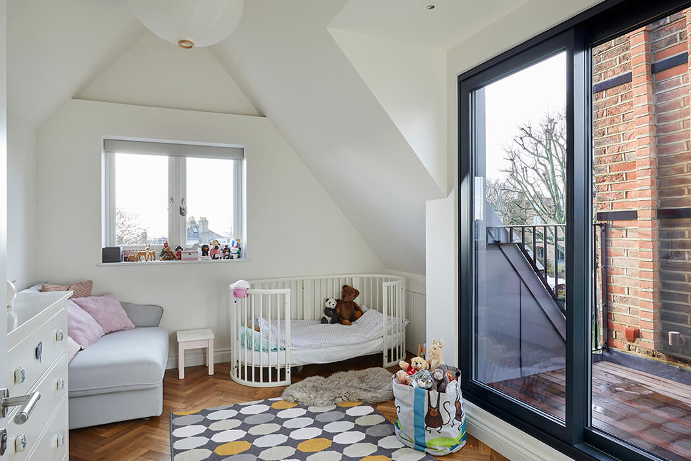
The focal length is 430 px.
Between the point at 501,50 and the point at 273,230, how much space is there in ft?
8.26

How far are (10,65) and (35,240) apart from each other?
5.13 ft

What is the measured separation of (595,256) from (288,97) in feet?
7.58

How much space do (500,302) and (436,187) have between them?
2.48 feet

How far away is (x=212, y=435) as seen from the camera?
2405 millimetres

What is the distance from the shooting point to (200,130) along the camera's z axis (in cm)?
376

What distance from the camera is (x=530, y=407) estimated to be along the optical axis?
2121mm

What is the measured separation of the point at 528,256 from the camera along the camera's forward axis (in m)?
2.19

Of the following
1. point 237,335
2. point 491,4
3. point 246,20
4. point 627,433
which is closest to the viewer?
point 627,433

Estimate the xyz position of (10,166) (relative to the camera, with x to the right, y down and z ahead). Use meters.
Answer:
(-2.11, -0.41, 2.67)

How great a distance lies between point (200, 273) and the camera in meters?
3.74

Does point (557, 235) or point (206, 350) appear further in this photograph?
point (206, 350)

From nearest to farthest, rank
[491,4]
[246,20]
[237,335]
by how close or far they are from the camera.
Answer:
[491,4]
[246,20]
[237,335]

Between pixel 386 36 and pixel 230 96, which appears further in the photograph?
pixel 230 96

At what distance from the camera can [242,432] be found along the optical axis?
8.03ft

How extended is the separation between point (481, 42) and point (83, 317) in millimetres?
2990

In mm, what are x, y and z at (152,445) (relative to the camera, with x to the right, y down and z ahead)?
(-1050, 1167, 2309)

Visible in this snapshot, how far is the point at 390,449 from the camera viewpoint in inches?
89.0

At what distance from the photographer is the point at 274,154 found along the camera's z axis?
158 inches

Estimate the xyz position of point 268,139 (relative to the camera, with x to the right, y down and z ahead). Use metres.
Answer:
(-0.72, -0.85, 3.99)

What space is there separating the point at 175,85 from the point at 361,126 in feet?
6.40

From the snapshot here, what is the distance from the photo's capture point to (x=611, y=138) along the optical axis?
5.76 ft
